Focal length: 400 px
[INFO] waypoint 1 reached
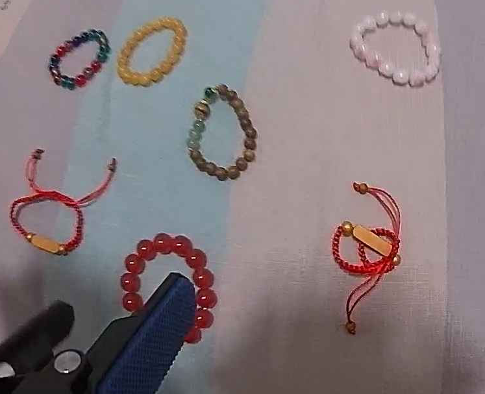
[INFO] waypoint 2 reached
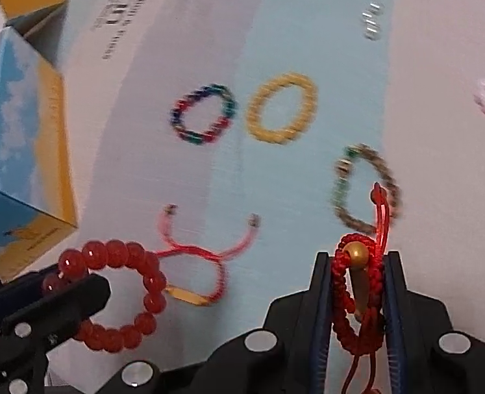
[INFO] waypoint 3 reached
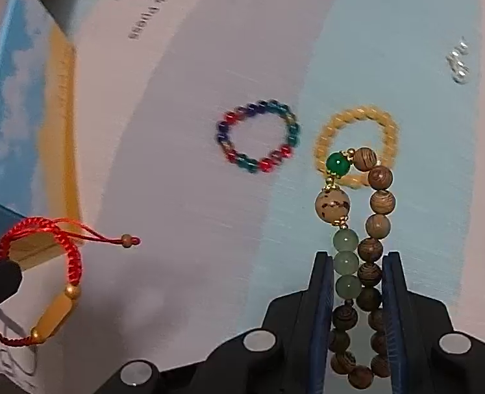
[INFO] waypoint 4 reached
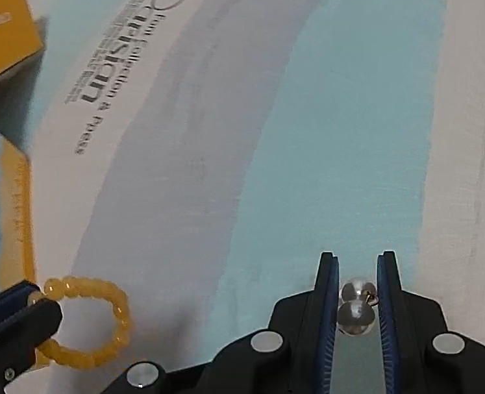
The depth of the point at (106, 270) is 34.1cm.
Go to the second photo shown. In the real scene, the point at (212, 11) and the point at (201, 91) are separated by 11.8cm, point to point.
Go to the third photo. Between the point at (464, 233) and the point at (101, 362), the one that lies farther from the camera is the point at (101, 362).
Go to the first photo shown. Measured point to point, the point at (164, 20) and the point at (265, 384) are 30.0cm apart.
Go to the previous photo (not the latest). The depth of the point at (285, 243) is 28.2cm.
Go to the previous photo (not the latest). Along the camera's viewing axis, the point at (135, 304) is 29.7cm out.
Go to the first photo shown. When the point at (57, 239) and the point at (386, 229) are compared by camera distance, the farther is the point at (57, 239).
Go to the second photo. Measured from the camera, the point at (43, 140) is 40.2cm away.
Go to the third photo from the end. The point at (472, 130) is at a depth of 27.0cm.
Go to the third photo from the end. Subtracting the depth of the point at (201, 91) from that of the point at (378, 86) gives -7.0cm.
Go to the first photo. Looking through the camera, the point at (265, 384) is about 24.1cm away.
